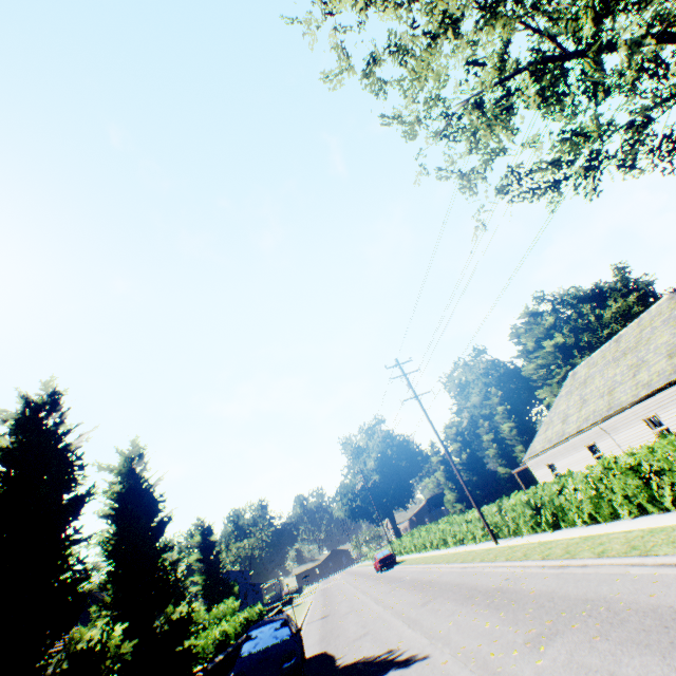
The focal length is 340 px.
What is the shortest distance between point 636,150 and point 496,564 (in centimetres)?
1584

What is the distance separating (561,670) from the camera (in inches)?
190

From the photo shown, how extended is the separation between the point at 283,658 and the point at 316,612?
20186 mm

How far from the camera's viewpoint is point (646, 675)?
157 inches

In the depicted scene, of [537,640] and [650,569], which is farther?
[650,569]

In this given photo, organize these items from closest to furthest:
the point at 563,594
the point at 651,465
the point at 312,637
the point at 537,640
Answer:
1. the point at 537,640
2. the point at 563,594
3. the point at 651,465
4. the point at 312,637

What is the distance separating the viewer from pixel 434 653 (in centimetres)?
750

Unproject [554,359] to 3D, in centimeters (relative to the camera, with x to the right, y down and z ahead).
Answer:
(3357, 337, 5253)

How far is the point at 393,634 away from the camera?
10.4 meters

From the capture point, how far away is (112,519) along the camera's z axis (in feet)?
47.5

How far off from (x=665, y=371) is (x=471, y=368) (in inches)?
2016

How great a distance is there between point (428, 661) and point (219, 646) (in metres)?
17.0

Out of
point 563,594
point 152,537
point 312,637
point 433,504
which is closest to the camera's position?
point 563,594

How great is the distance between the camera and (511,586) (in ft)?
32.1

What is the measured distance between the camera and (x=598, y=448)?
870 inches

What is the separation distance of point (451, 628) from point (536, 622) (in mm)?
2714

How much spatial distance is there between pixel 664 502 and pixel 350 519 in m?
66.6

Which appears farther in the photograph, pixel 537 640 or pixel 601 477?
pixel 601 477

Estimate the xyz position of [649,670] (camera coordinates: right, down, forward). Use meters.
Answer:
(3.73, 3.98, 4.05)

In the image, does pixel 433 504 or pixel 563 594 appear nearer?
pixel 563 594

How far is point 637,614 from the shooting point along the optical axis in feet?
17.7

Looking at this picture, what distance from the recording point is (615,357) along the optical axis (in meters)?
22.8

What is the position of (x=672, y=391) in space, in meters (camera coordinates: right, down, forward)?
(16.89, 2.70, 17.08)
